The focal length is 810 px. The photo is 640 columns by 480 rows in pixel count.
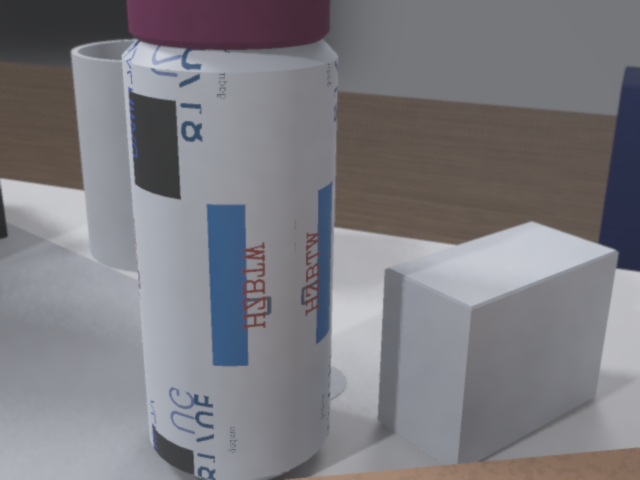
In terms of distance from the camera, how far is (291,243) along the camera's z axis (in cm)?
22.8

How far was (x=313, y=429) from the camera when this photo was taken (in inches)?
10.17

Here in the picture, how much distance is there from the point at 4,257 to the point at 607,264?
0.989 ft

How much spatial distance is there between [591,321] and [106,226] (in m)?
0.240

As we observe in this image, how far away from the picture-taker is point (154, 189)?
0.223 metres

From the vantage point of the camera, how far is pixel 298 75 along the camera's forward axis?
21.2 cm

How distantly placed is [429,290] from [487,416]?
0.047 m

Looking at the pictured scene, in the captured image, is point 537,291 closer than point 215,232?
No

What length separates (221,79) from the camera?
0.205 meters

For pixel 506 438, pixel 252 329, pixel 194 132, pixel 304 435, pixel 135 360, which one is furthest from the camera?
pixel 135 360

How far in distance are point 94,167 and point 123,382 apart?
5.20 inches

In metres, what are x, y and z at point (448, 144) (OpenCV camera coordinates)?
(0.599, -0.445, 3.790)

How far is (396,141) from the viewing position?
382.9 centimetres

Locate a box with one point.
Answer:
(492, 339)

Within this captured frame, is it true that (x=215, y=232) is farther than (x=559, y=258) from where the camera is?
No

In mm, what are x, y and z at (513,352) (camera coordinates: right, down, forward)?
(63, 36, 263)

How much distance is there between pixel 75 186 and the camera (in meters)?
3.113

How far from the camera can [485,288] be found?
0.835 ft
